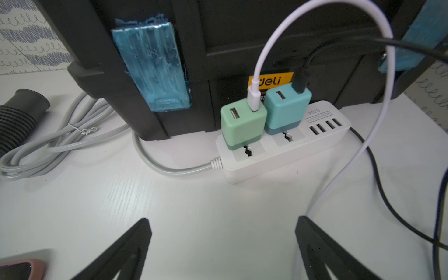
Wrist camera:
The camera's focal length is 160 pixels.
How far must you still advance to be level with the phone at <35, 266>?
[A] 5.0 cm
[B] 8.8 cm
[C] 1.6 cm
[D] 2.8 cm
[C]
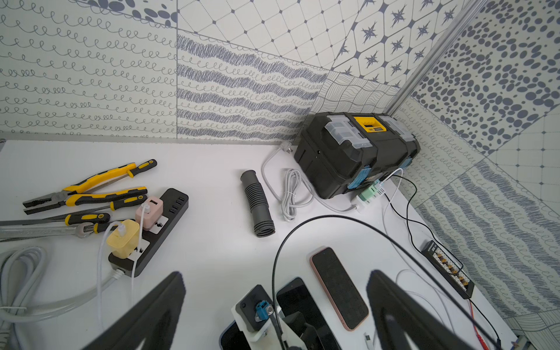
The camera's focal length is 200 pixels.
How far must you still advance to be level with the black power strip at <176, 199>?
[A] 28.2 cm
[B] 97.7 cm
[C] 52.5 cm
[A]
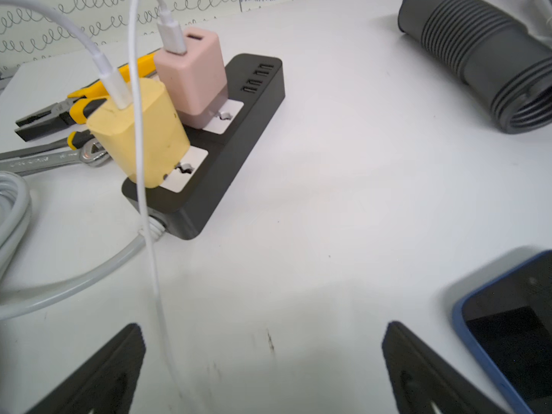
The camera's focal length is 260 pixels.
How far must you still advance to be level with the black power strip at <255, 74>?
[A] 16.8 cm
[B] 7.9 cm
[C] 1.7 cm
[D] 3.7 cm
[A]
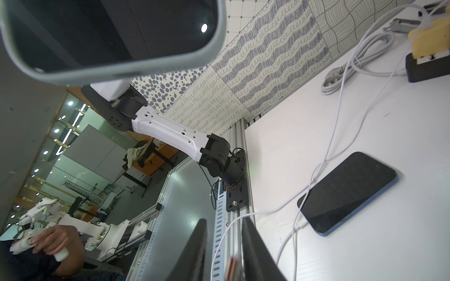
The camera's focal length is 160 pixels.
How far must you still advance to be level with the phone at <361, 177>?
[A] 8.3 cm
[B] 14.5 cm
[B]
